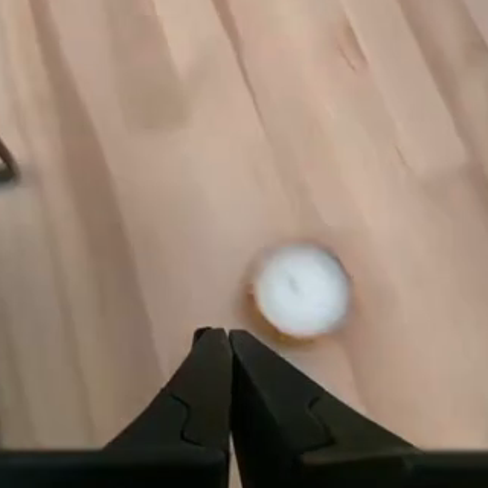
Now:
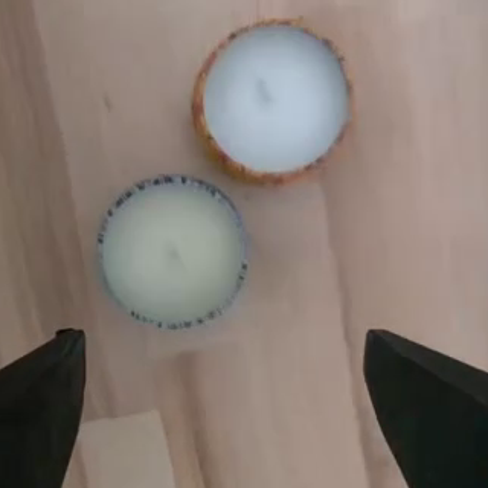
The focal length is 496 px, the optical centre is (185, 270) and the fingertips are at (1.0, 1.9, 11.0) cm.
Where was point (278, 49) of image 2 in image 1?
[299, 258]
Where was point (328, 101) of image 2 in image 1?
[335, 285]
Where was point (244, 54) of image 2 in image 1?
[279, 263]
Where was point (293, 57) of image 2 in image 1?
[309, 261]
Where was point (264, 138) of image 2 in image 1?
[299, 313]
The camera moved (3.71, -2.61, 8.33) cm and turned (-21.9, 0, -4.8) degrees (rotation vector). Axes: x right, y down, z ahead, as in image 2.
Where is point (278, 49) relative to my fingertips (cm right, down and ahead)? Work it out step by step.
In image 1: (299, 258)
Lens distortion: small
Without the rotation = (299, 258) rotated by (21.9, 0, 4.8) degrees = (318, 68)
Disparity in x = 318 - 278 = 40 px
Pixels from centre = 318 - 185 = 133 px
Depth = (focal length · move right - pixels from centre · move ahead) / disparity = (496 · 3.71 - 133 · 8.33) / 40 = (1840.16 - 1107.89) / 40 = 732.27 / 40 = 18.3 cm
Right of the camera = (x - centre x) · depth / focal length = (278 - 185) · 18.3 / 496 = 3.4 cm
Down from the camera = (y - centre y) · depth / focal length = (49 - 270) · 18.3 / 496 = -8.2 cm
From the fingertips = (right, down, depth) - fingertips = (3.4, -8.2, 18.3) - (1.0, 1.9, 11.0) = (2.4, -10.1, 7.3) cm
Would the fingertips close on that exact spot? no
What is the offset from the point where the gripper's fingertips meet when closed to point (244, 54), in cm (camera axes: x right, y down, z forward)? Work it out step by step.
In image 1: (279, 263)
Lens distortion: small
Without the rotation = (279, 263) rotated by (21.9, 0, 4.8) degrees = (295, 72)
Disparity in x = 295 - 244 = 51 px
Pixels from centre = 295 - 185 = 110 px
Depth = (focal length · move right - pixels from centre · move ahead) / disparity = (496 · 3.71 - 110 · 8.33) / 51 = (1840.16 - 916.3) / 51 = 923.86 / 51 = 18.1 cm
Right of the camera = (x - centre x) · depth / focal length = (244 - 185) · 18.1 / 496 = 2.2 cm
Down from the camera = (y - centre y) · depth / focal length = (54 - 270) · 18.1 / 496 = -7.9 cm
From the fingertips = (right, down, depth) - fingertips = (2.2, -7.9, 18.1) - (1.0, 1.9, 11.0) = (1.2, -9.8, 7.1) cm
Would the fingertips close on that exact spot? no
